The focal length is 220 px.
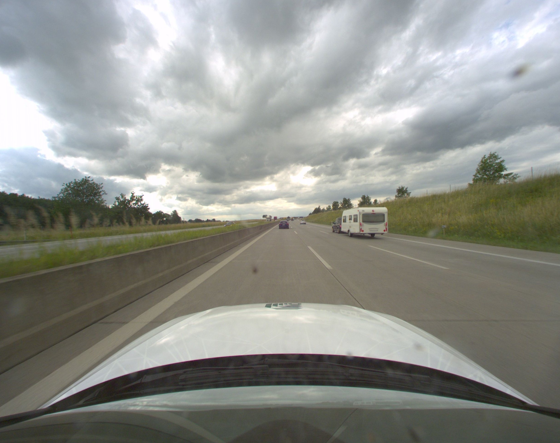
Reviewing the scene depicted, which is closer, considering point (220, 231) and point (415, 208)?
point (220, 231)

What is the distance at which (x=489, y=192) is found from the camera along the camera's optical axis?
2460 cm

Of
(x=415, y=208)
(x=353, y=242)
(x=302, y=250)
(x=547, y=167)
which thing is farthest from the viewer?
(x=415, y=208)

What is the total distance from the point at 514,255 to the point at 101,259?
13.5m

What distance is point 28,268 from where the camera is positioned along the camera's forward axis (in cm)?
293

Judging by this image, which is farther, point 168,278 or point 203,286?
point 168,278

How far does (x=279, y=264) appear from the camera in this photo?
7.62 meters

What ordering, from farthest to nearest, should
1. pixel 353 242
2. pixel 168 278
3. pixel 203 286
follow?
pixel 353 242 > pixel 168 278 > pixel 203 286

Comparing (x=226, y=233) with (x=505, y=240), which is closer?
(x=226, y=233)

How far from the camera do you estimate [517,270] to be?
635 centimetres

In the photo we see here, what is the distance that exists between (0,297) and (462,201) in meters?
33.2

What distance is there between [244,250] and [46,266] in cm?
849

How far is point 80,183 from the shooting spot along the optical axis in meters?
37.3

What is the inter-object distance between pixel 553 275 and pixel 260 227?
25.0 metres

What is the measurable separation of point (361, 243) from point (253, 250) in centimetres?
690

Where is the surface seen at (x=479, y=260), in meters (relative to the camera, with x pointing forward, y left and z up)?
(8.02, -7.17, -1.37)

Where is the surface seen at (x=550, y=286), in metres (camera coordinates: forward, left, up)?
(4.82, -5.86, -1.39)

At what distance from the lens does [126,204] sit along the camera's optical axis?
49.2 meters

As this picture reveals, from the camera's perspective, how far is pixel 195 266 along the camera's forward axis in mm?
7449

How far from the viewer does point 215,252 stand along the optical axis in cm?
959

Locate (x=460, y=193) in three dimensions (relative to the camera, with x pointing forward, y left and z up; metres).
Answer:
(29.10, -23.65, 3.63)

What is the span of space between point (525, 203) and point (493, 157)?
21.3 meters

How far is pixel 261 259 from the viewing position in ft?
28.7
